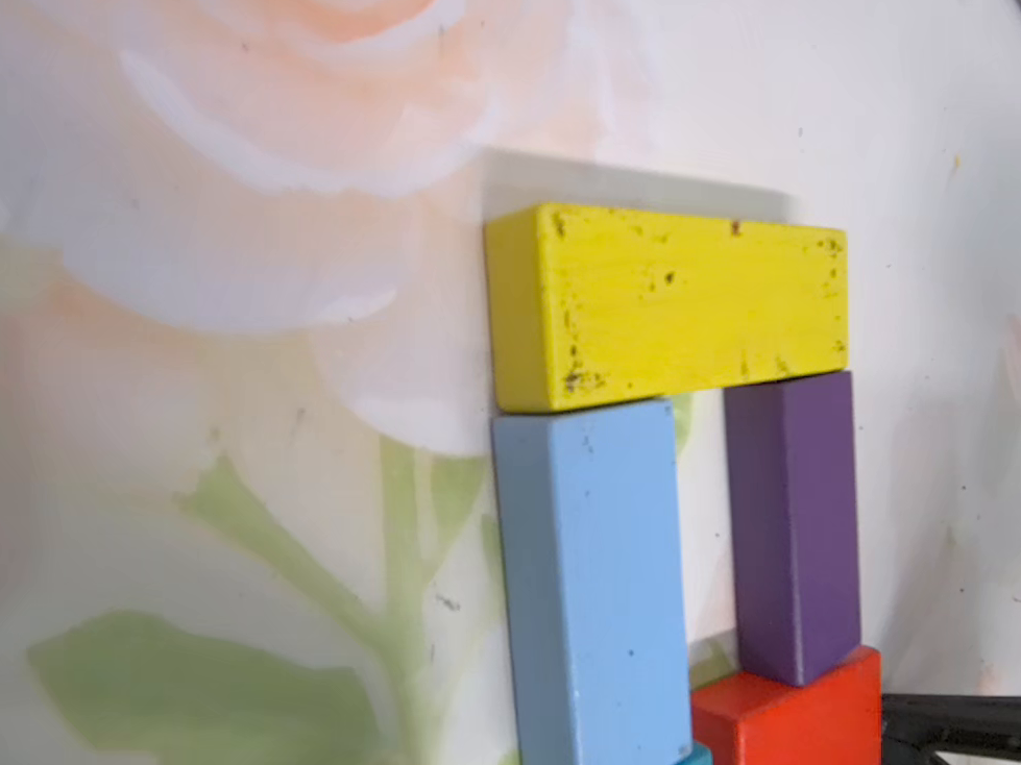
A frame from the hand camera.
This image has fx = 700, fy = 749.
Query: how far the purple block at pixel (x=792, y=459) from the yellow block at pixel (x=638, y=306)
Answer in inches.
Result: approximately 2in
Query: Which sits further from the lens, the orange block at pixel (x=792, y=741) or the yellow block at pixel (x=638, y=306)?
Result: the orange block
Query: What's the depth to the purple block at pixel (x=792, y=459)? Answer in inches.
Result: approximately 6in
